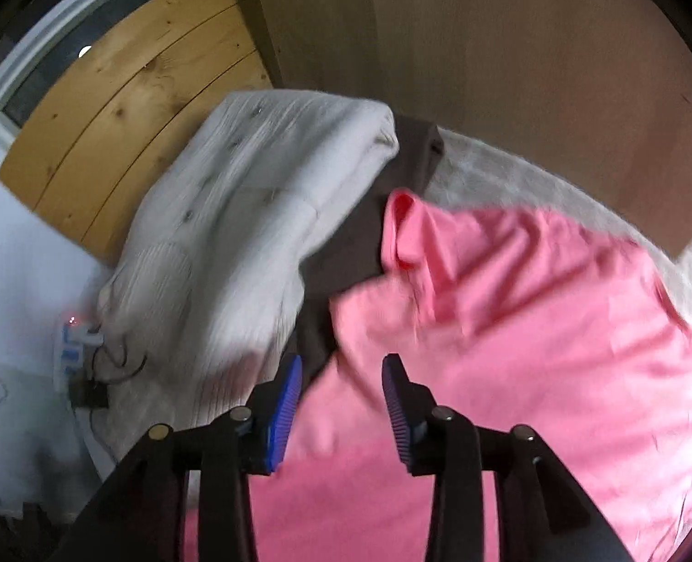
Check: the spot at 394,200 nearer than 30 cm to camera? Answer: Yes.
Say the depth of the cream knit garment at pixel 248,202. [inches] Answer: Maybe 6.9 in.
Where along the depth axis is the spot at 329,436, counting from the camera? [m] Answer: About 0.162 m from the camera.
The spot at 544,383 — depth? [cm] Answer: Roughly 14.3 cm.
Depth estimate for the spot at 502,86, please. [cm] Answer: About 17.9 cm.
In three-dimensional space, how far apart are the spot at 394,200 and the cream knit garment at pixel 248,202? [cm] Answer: roughly 10.0 cm
